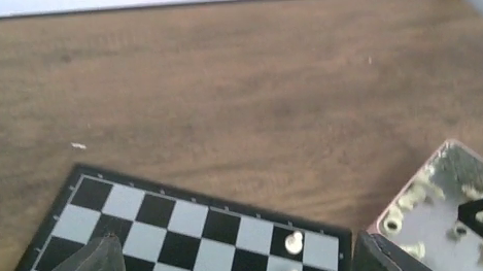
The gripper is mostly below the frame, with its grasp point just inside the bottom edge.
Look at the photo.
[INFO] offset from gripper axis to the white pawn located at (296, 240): Right: 53 millimeters, then down: 190 millimeters.
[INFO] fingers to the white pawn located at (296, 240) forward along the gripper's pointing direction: 215 millimeters.
